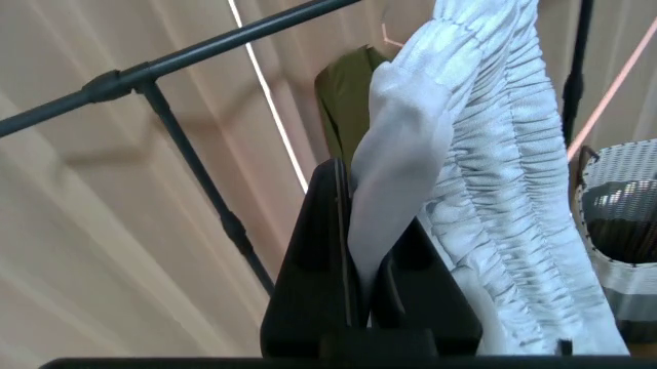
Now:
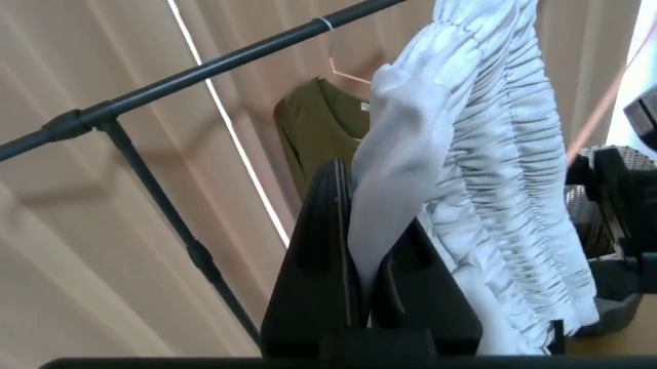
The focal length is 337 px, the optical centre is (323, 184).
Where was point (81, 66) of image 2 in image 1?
[122, 25]
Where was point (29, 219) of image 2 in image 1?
[72, 180]
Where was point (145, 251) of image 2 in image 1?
[179, 218]
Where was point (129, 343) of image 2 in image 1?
[162, 304]
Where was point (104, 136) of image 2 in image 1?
[142, 100]
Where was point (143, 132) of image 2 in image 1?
[181, 98]
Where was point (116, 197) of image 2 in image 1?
[153, 162]
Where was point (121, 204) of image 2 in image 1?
[158, 170]
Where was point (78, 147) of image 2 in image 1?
[117, 110]
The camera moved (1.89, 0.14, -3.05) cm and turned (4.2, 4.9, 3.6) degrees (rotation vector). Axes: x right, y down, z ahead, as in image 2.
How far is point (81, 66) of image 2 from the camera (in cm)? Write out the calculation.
Same point in image 1: (122, 25)
Lens distortion: small
Without the rotation = (122, 25) rotated by (-4.2, -4.9, -3.6) degrees = (79, 60)
Parallax in y = 60 - 66 = -6 px, too small to triangulate
Estimated depth ≈ 54.9 cm
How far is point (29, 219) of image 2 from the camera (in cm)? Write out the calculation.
Same point in image 1: (72, 180)
Lens distortion: small
Without the rotation = (72, 180) rotated by (-4.2, -4.9, -3.6) degrees = (24, 223)
Parallax in x = 24 - 29 = -5 px, too small to triangulate
Estimated depth ≈ 61.4 cm
